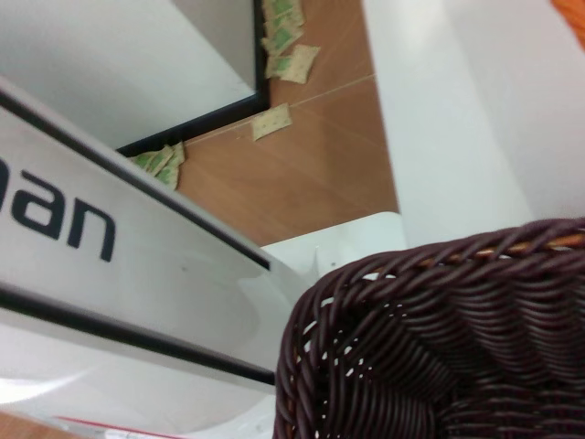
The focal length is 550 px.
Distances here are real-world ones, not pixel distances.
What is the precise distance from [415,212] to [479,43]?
0.100 meters

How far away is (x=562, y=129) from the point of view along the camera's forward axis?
0.850ft

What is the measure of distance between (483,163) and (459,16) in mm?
95

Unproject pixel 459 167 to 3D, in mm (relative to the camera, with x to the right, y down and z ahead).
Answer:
(81, -27, 279)

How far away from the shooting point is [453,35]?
1.020 feet

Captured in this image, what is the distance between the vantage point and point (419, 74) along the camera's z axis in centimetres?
31.3

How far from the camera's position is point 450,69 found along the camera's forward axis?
0.304m

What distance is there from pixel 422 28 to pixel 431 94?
46 mm

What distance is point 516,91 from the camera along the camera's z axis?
278mm

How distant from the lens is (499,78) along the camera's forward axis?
0.286 metres

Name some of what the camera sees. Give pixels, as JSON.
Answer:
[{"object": "brown basket", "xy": [439, 347]}]

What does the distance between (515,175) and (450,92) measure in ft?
0.207

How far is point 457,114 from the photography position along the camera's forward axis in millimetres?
291

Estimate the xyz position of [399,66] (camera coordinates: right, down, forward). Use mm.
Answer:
(58, -89, 321)

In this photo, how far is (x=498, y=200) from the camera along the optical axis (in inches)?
10.31
